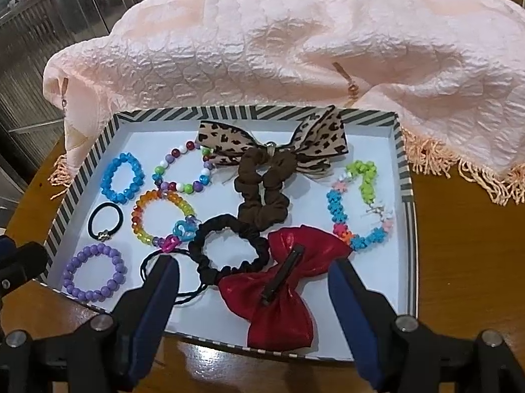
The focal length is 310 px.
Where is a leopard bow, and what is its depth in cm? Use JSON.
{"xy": [318, 140], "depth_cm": 29.0}
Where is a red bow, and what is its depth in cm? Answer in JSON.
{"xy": [282, 323], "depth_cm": 19.5}
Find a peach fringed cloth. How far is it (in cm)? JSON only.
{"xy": [282, 15], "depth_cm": 30.8}
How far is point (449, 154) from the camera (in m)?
0.28
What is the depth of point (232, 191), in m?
0.30
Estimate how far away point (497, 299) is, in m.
0.19
